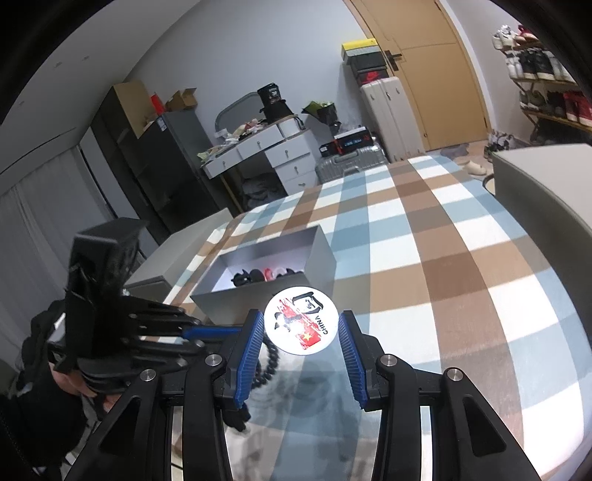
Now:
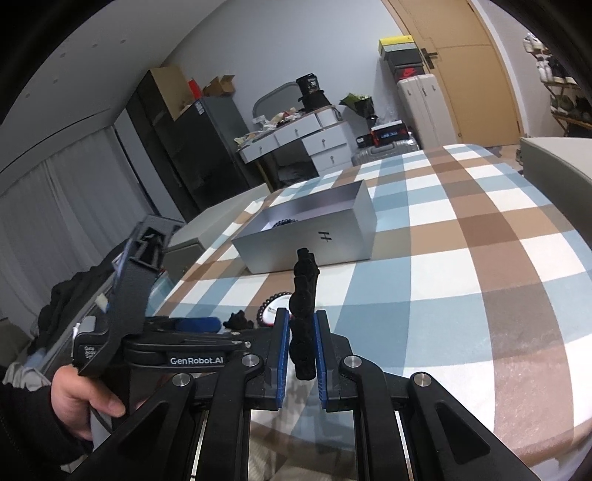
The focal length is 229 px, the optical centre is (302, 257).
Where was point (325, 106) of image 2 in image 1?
[287, 116]
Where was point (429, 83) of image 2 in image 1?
[393, 87]
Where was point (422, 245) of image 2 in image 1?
[382, 299]
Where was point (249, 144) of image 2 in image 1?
[212, 159]
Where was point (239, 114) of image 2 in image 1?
[202, 128]
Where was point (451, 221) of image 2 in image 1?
[415, 265]
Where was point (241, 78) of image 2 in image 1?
[201, 91]
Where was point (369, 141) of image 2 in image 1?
[333, 149]
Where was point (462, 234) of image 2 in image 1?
[425, 283]
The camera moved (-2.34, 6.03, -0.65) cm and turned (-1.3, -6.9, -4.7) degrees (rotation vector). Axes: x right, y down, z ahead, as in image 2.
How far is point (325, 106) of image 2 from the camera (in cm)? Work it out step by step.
Same point in image 1: (287, 116)
Lens distortion: too large to triangulate
Depth by eye ≈ 149.1 cm
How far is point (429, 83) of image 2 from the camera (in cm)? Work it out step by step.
Same point in image 1: (393, 87)
Lens distortion: too large to triangulate
Depth by eye ≈ 101.6 cm
